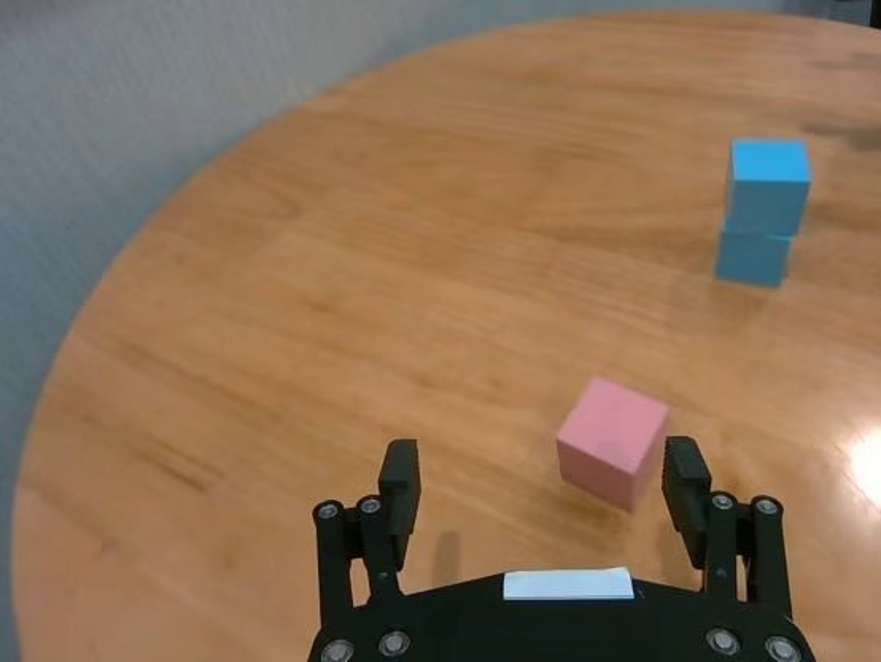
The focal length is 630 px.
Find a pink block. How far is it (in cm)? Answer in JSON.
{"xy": [613, 432], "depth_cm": 21.4}
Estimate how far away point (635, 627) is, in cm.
9.7
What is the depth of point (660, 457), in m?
0.23
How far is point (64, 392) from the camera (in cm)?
30.5
